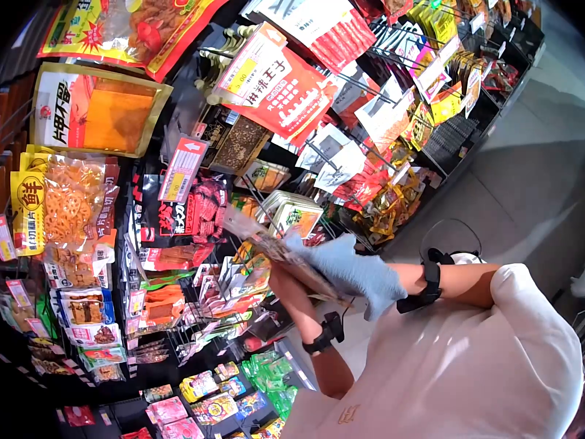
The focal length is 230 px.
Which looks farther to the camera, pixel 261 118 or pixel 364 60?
pixel 364 60

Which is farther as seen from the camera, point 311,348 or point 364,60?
point 364,60

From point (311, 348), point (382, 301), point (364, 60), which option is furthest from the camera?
point (364, 60)

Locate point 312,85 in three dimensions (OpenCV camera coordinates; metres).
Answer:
(0.039, -0.281, 0.408)

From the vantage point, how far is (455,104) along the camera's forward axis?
67.7 cm

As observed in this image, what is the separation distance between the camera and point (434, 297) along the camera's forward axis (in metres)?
0.278

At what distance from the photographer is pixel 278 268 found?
1.422 ft

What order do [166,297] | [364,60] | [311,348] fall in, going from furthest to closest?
[166,297], [364,60], [311,348]

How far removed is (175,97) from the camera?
43.7 centimetres

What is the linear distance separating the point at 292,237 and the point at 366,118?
0.367m

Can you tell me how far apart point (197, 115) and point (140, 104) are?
0.212 m

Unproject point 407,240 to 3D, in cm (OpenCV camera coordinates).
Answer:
(66.8, 11.5, 118.0)

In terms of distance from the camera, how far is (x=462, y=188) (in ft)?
3.359

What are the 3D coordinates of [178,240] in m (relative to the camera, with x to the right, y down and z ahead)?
(-0.271, 0.046, 0.483)

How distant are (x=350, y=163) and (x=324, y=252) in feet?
1.274

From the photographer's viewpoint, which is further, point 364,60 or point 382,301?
point 364,60

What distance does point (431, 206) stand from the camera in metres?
1.111

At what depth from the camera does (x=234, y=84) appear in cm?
22.0

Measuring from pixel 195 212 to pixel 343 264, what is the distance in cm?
36.6

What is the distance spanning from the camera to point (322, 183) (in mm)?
610

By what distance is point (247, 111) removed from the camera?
0.397 m

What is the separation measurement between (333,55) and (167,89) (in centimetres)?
35.7

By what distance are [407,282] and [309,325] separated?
8.33 inches
